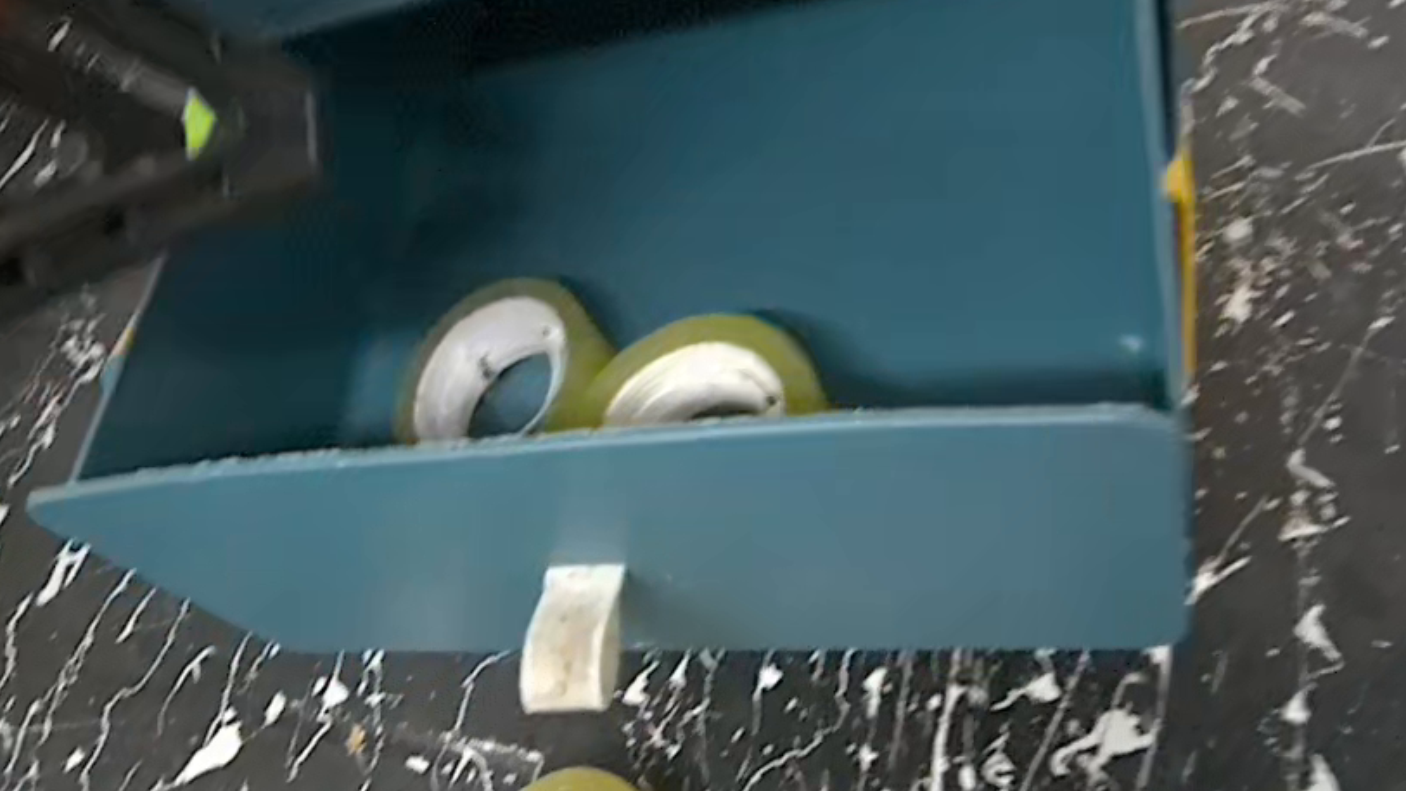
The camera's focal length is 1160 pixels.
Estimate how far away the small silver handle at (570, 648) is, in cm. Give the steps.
Physical size ≈ 2.3 cm
Edge pixels: (569, 711), (573, 564)
Apparent size = √((573 − 569)² + (711 − 564)²) = 147 px
Distance from the camera = focal length × physical size ÷ apparent size = 1160 × 2.3 ÷ 147 = 18.1 cm
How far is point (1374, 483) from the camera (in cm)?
26.1
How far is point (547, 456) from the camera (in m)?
0.178
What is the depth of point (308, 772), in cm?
32.9
